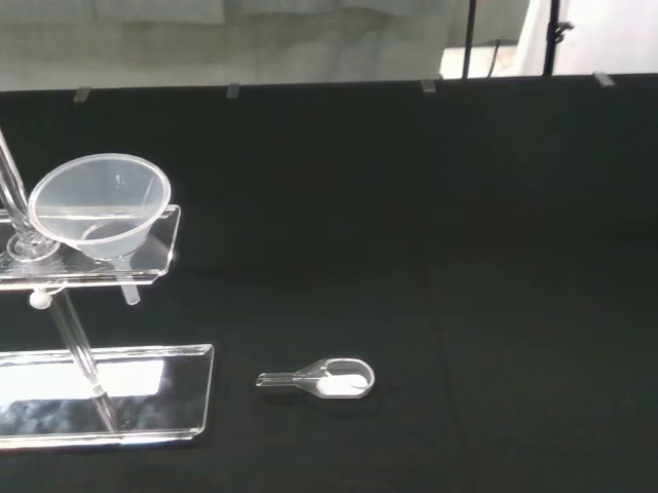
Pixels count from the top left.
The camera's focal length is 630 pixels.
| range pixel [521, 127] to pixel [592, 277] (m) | 0.306 |
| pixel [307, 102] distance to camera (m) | 0.964 |
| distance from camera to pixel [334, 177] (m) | 0.819 |
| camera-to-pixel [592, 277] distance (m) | 0.681 |
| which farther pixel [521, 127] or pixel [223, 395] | pixel [521, 127] |
